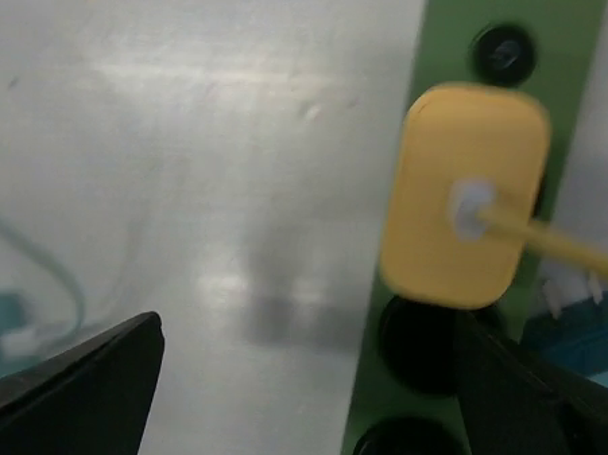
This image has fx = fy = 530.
Estimate depth: the point at <28, 381>.
Answer:
9.5 centimeters
Is it more than 50 centimeters from the camera to the point at <179, 385>? Reply YES or NO.
Answer:
NO
I need to know: is the point at <542, 90> over 20 centimeters from the camera? Reply YES or NO.
Answer:
NO
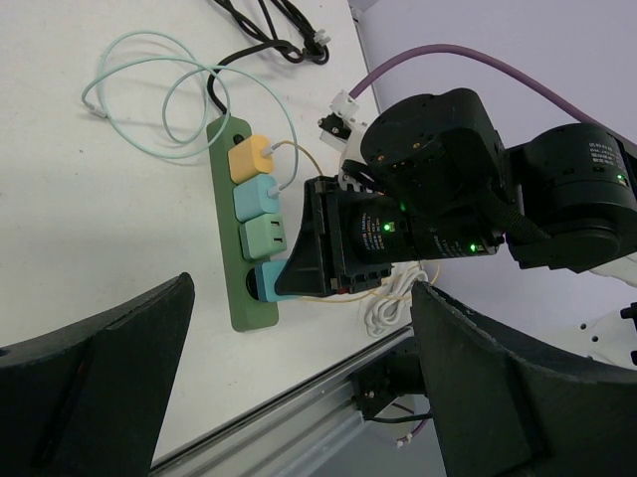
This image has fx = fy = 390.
Estimate depth: the point at <530, 40>.
Answer:
70.6 centimeters
Is it more than 37 centimeters from the camera to the point at <407, 43>? Reply YES or NO.
Answer:
YES
I need to know: is the point at <217, 42> over 60 centimeters from the camera? Reply YES or NO.
Answer:
NO
